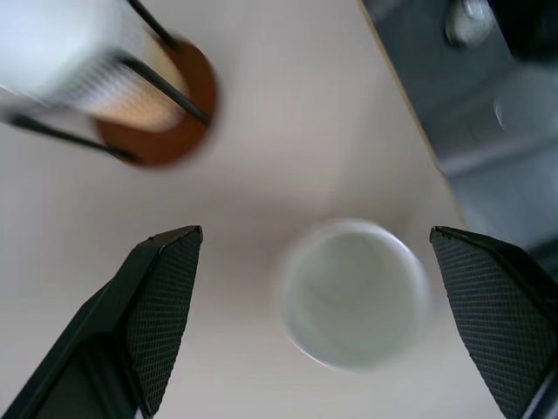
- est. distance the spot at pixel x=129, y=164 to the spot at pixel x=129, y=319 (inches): 9
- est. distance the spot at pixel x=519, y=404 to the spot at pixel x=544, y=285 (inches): 1
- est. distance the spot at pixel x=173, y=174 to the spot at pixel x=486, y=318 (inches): 9
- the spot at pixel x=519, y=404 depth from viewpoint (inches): 3
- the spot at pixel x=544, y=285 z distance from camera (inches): 3
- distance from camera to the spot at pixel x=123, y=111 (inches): 8
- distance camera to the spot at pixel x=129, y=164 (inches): 11
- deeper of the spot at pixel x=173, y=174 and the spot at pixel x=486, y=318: spot at pixel x=173, y=174
